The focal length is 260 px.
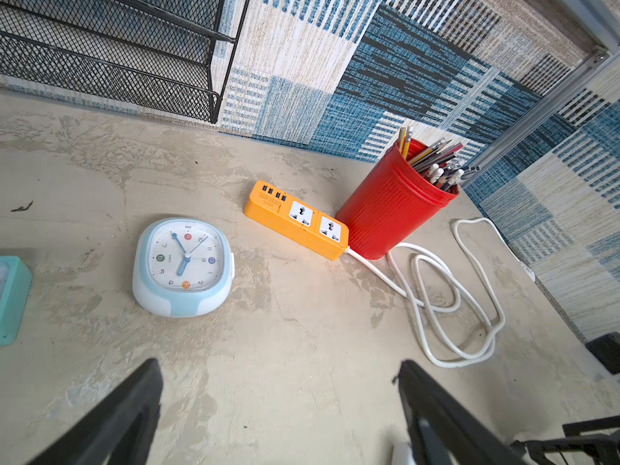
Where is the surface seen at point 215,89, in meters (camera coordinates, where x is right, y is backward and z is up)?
(-0.157, -0.410, 0.222)

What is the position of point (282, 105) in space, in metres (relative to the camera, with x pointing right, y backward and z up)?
(-0.054, -0.478, 0.222)

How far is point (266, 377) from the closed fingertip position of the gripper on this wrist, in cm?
19.0

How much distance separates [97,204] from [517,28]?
773mm

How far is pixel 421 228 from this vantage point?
0.569 m

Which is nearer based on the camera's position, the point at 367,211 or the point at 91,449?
the point at 91,449

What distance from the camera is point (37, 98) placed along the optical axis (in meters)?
0.312

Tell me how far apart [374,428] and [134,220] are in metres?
0.339

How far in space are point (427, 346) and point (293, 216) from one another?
0.249 meters

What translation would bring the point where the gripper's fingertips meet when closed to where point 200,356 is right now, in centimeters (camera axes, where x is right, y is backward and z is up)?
(-9.5, -14.7, -6.3)

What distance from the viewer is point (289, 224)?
0.366 metres

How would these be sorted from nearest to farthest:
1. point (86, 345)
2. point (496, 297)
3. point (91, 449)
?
point (91, 449) → point (86, 345) → point (496, 297)

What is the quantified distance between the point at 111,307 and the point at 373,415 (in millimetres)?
287

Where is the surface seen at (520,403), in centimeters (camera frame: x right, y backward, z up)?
(29.5, -40.9, -22.6)

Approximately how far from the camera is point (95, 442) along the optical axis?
0.059 m

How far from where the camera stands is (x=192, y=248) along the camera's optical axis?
26.5cm

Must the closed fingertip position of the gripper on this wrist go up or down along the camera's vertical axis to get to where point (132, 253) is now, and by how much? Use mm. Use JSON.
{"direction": "up", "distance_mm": 27}

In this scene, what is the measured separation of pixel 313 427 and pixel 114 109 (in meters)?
0.471

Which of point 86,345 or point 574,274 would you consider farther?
point 574,274

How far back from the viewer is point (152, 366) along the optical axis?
86 millimetres

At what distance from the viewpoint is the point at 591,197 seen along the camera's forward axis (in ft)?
2.198

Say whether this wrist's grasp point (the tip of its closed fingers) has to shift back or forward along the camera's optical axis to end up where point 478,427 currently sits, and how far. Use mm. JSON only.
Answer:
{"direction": "back", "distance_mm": 26}

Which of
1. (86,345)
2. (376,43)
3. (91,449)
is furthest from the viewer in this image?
(376,43)

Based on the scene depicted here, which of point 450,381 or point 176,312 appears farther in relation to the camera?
point 450,381

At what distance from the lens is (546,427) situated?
1.329 ft

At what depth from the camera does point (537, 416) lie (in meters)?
0.410

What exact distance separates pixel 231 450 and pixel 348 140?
0.548 m
